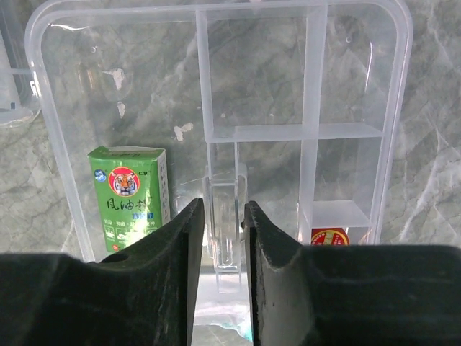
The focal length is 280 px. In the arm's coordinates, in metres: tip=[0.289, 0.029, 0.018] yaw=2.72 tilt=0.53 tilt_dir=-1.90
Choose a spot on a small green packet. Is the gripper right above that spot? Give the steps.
Small green packet: pixel (130, 173)
Spot straight below the gripper: (230, 202)
Gap right in the image ≈ -0.048 m
Gap up in the image ≈ 0.018 m
Image right, in the arm's axes = (cos(yaw), sin(yaw)) = (cos(2.72), sin(2.72)) = (-0.912, 0.409)
Image up, in the arm's axes = (-sin(yaw), cos(yaw)) = (-0.409, -0.912)
Move = gap right × image right + gap up × image up = -0.048 × (-0.912, 0.409) + 0.018 × (-0.409, -0.912) = (0.036, -0.036) m
New position = tip + move = (0.289, 0.029) + (0.036, -0.036) = (0.325, -0.007) m
Length of the move = √(0.036² + (-0.036)²) = 0.051 m
Lined up (within 0.02 m)? 0.051 ≥ 0.02, so no
